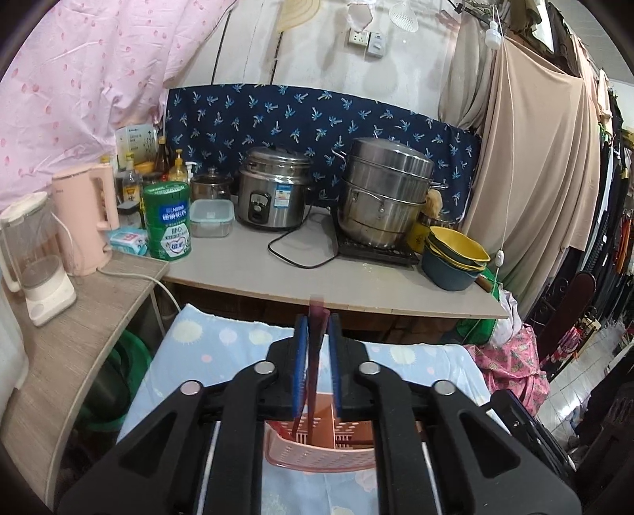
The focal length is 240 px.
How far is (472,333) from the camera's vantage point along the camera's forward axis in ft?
2.671

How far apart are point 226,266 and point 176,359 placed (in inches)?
11.69

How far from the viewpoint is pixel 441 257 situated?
0.685 metres

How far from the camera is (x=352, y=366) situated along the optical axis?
81 millimetres

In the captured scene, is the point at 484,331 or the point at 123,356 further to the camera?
the point at 484,331

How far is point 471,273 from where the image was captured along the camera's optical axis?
0.653 metres

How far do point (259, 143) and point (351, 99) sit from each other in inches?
16.73

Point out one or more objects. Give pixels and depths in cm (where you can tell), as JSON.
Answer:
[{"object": "pink perforated utensil basket", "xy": [317, 455], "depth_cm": 18.9}, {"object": "dark red chopstick", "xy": [314, 356]}]

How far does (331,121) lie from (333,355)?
986 millimetres

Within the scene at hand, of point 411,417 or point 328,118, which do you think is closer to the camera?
point 411,417

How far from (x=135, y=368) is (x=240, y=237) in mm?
533

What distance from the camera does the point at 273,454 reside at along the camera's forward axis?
0.225m

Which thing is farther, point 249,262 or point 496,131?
point 496,131

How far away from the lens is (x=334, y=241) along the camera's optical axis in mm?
859

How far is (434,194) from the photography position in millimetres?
820

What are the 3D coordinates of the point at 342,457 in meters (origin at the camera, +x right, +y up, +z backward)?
(0.026, -0.211, -0.191)

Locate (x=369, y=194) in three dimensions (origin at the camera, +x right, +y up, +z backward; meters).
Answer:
(0.149, 0.181, -0.675)

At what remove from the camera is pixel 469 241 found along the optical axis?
774mm
